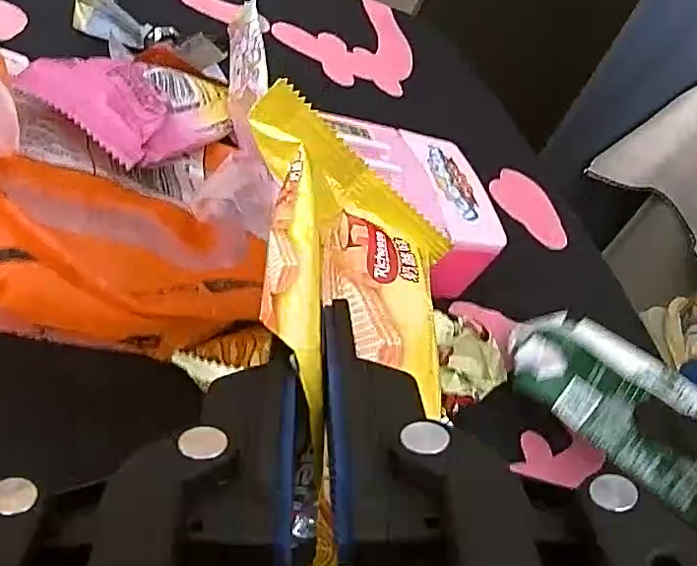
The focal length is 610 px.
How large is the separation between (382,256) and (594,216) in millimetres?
597

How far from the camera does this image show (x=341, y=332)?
0.111 metres

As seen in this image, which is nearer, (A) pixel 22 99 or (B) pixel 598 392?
(A) pixel 22 99

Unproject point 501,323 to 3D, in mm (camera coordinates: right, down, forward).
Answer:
(81, 23, 315)

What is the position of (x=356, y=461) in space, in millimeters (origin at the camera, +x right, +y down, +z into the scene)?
(1, 25, 82)

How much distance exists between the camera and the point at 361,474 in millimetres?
80

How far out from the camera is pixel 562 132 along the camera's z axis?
0.585 meters

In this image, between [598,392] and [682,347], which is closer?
[598,392]

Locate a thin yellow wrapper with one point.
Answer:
[363,298]

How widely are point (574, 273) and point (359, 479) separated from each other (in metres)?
0.337

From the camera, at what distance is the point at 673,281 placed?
0.596 meters

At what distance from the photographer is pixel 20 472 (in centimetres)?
16.1

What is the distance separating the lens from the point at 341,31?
453mm

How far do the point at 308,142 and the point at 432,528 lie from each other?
93 millimetres

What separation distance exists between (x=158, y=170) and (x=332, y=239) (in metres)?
0.090

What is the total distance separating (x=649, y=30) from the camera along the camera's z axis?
0.494 m

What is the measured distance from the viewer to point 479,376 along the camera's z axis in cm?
27.0

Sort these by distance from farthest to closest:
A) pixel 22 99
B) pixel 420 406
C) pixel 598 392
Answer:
pixel 598 392 → pixel 22 99 → pixel 420 406
